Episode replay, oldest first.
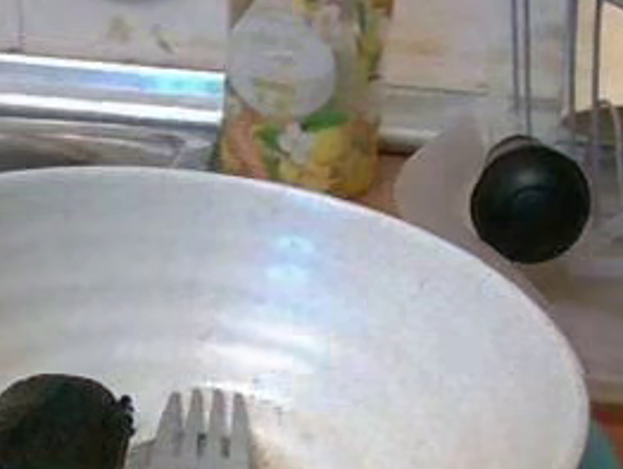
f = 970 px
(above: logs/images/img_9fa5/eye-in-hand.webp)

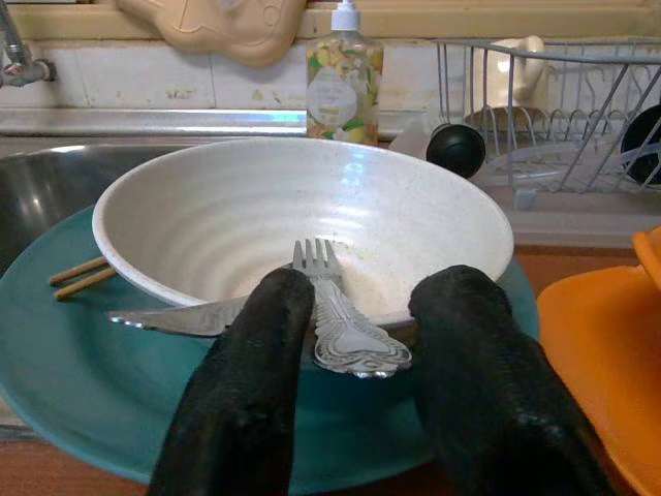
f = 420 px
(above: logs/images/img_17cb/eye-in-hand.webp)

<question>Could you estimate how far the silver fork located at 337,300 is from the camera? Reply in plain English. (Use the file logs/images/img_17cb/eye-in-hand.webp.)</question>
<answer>Maybe 10.9 cm.</answer>
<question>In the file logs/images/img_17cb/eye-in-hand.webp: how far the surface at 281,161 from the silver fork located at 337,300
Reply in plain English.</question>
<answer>Estimated: 14.6 cm.</answer>
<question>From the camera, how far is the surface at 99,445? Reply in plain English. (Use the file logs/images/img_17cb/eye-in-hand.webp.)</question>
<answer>Depth: 11.7 cm.</answer>
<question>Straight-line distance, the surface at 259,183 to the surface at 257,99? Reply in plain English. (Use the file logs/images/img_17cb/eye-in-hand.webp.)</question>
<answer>I'd say 38.5 cm.</answer>
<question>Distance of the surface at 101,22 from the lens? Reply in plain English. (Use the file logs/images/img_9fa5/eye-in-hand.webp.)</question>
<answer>Approximately 61.8 cm.</answer>
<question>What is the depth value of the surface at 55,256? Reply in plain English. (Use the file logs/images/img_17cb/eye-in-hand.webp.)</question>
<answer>20.3 cm.</answer>
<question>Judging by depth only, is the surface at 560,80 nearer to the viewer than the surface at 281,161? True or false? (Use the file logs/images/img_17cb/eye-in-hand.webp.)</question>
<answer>False.</answer>
